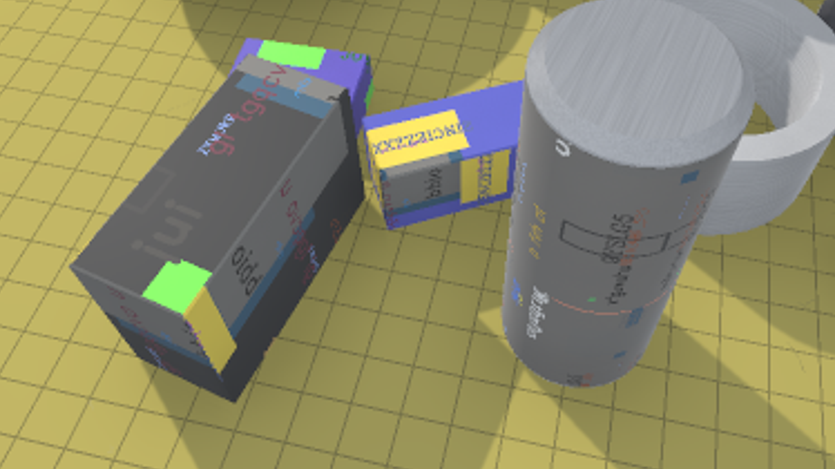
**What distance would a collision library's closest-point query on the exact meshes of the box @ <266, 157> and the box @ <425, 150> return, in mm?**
Around 4 millimeters

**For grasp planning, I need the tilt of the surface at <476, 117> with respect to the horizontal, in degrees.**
Around 0°

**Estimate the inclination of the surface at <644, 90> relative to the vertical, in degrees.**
Around 90°

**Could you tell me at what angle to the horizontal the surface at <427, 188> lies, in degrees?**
Around 90°

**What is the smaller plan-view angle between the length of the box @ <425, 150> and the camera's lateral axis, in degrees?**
Around 16°

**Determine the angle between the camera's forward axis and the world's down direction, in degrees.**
Around 32°

